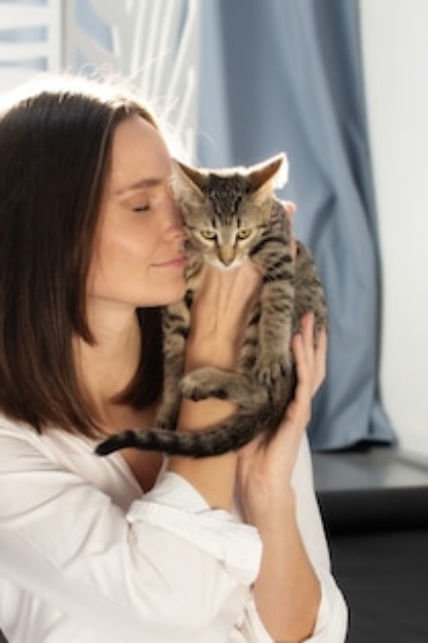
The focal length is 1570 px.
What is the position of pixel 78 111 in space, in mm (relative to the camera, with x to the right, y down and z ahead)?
(-148, -228, 1738)

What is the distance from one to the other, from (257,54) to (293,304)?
380cm

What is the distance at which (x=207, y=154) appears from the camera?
5.48 m

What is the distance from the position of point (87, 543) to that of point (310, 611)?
0.29 meters

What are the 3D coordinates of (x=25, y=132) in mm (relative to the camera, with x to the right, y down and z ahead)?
(-207, -207, 1746)

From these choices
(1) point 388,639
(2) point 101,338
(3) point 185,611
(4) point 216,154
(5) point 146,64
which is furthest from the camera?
(4) point 216,154

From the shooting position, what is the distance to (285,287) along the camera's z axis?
1.80 metres

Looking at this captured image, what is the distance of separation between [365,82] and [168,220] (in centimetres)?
399

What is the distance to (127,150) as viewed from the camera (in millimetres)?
1739

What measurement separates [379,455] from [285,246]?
3471mm

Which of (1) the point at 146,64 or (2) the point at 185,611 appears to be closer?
(2) the point at 185,611

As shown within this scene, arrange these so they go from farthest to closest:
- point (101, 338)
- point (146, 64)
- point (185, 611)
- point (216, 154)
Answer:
point (216, 154) → point (146, 64) → point (101, 338) → point (185, 611)

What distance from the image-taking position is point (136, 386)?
73.0 inches

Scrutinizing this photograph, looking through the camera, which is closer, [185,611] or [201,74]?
[185,611]

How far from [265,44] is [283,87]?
161mm

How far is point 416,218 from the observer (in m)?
5.32

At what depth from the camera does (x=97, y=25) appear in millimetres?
5254

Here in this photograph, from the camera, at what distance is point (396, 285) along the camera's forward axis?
18.0 feet

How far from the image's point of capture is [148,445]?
5.37 ft

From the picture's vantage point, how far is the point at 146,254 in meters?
1.72

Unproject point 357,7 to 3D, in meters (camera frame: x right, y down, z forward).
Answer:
(0.51, -1.11, 5.66)

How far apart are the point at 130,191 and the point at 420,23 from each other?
368 cm

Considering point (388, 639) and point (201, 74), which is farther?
point (201, 74)
